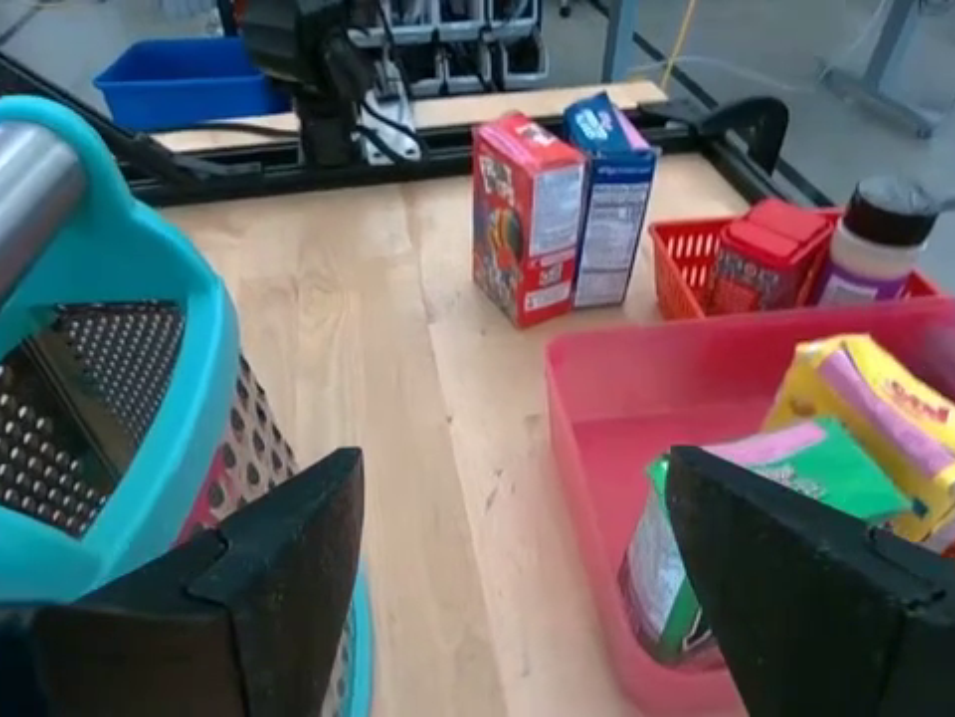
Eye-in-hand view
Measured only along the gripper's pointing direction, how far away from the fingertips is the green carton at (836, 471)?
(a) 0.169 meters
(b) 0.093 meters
b
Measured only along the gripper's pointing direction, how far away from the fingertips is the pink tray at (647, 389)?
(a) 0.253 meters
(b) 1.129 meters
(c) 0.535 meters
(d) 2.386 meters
a
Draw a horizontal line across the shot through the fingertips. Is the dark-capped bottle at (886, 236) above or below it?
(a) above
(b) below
a
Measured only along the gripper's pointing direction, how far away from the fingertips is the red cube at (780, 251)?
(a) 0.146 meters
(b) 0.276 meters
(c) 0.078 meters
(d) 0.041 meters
b
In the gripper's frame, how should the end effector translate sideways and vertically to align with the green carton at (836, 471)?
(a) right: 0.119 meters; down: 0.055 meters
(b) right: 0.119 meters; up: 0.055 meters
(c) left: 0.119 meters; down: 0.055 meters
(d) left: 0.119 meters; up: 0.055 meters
a
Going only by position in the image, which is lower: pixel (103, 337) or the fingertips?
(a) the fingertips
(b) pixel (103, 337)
a
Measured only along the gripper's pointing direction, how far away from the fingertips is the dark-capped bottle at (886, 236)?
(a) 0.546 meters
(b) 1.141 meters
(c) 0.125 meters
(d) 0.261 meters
d
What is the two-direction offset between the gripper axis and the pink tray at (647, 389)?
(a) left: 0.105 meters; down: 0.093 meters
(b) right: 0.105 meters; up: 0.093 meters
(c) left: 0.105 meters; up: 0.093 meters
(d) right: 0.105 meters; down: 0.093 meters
d
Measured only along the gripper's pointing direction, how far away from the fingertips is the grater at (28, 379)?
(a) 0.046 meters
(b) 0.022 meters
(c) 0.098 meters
c
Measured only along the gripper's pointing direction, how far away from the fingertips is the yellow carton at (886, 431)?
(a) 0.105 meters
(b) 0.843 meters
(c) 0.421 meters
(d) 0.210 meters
a
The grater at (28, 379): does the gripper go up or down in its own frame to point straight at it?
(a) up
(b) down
b
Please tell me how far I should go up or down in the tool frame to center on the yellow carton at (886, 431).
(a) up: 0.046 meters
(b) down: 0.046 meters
b
